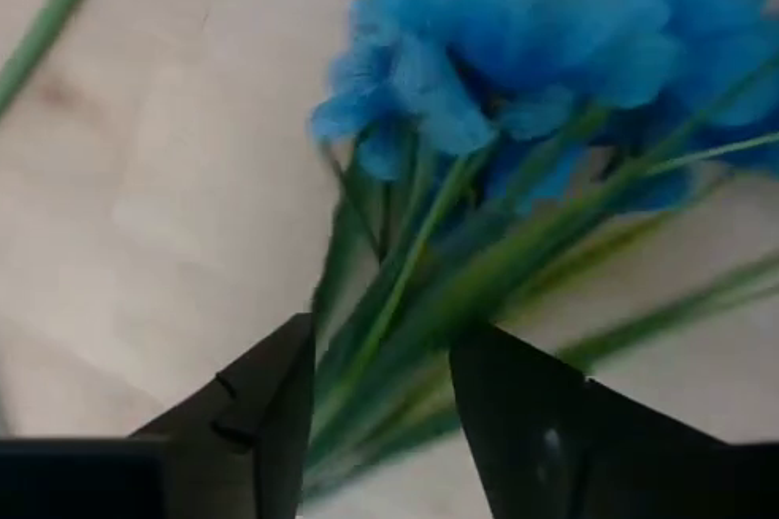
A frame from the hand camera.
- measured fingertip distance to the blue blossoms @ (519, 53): 60 millimetres
